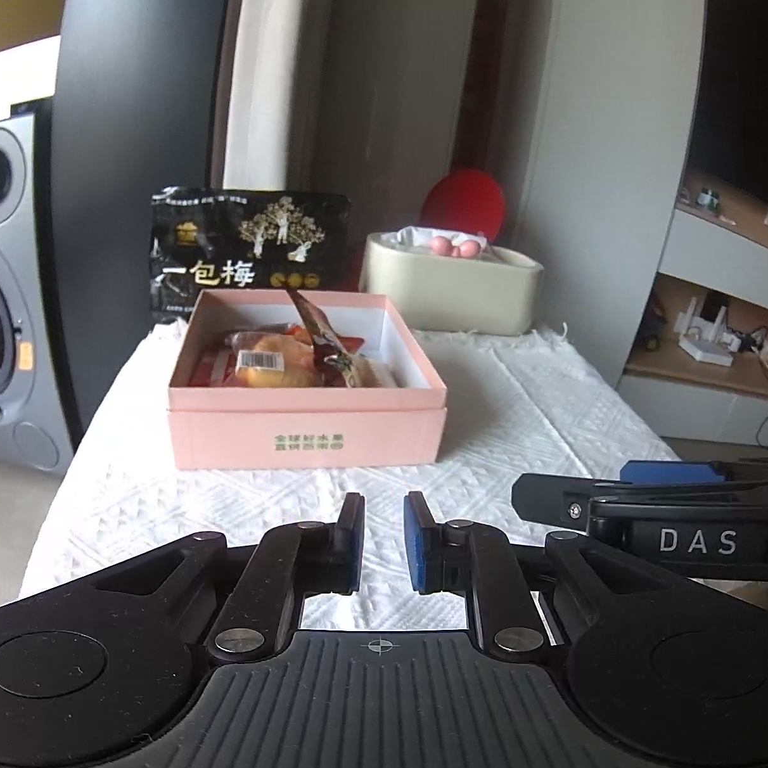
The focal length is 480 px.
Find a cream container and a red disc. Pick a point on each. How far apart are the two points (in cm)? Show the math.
Cream container: pixel (450, 287), depth ≈ 57.6 cm
Red disc: pixel (463, 201), depth ≈ 86.8 cm
Gap in the image plane ≈ 25.1 cm
Depth gap = 86.8 - 57.6 = 29.2 cm
Straight-line distance = √(gap in the image plane² + depth gap²) = √(25.1² + 29.2²) = 38.5 cm
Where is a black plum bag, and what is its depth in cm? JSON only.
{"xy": [251, 246], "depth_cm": 52.8}
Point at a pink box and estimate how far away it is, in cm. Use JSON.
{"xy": [308, 436], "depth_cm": 32.9}
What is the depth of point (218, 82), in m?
0.55
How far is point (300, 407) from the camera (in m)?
0.32
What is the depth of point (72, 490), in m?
0.28
